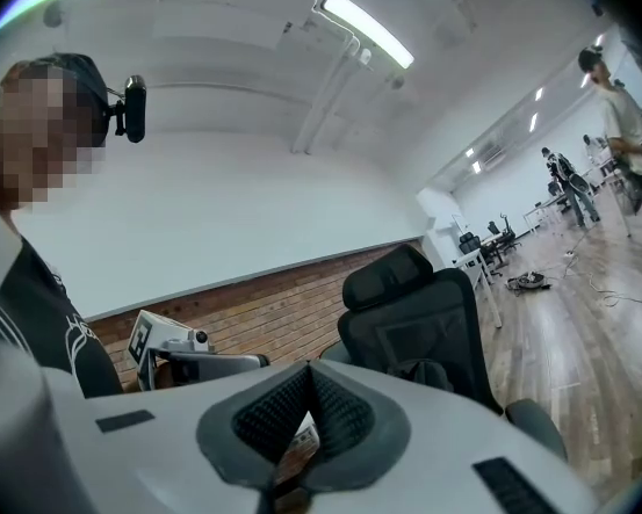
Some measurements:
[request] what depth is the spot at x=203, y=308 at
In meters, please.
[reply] approx. 0.88m
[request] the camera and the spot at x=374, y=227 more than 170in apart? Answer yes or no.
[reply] no
